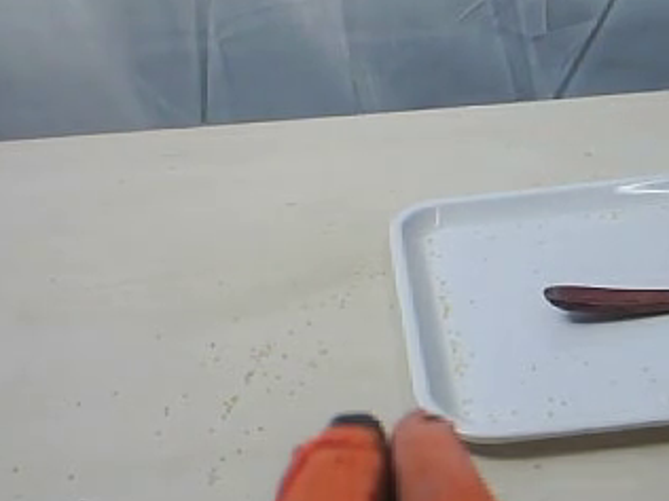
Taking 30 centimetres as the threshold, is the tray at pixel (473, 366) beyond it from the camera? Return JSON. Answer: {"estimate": true}
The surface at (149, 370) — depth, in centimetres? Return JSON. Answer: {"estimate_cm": 49.7}
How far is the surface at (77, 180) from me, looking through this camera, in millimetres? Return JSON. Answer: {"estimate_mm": 688}
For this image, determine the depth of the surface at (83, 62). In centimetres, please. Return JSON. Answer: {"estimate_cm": 84.9}
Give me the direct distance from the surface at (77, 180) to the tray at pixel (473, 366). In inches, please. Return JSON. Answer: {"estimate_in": 13.1}
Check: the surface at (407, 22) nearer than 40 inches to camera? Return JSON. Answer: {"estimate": true}
